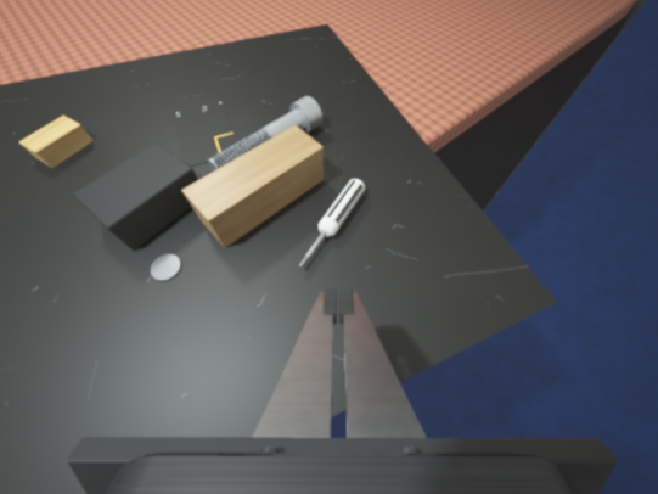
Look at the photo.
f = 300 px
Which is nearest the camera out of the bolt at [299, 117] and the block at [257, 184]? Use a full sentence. Of the bolt at [299, 117] and the block at [257, 184], the shallower in depth is the block.
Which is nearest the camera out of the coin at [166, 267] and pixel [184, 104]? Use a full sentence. Of the coin at [166, 267] and pixel [184, 104], the shallower in depth is the coin at [166, 267].
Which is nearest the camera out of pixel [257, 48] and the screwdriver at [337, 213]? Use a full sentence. Of pixel [257, 48] and the screwdriver at [337, 213], the shallower in depth is the screwdriver at [337, 213].
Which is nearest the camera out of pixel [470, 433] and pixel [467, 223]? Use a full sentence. Of pixel [470, 433] and pixel [467, 223], the shallower in depth is pixel [467, 223].
